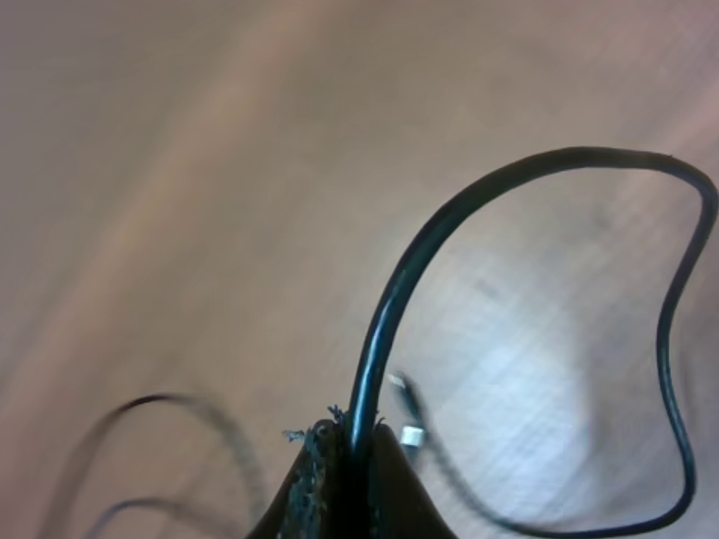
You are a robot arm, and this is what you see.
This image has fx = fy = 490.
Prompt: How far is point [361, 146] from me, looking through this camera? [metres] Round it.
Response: 0.39 metres

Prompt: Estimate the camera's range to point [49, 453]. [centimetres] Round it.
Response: 48 centimetres

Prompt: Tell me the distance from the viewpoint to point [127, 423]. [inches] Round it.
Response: 17 inches

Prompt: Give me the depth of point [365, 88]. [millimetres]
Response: 394 millimetres

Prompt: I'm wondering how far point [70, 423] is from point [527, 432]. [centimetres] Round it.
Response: 42 centimetres

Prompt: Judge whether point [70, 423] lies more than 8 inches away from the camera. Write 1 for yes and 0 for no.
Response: 1

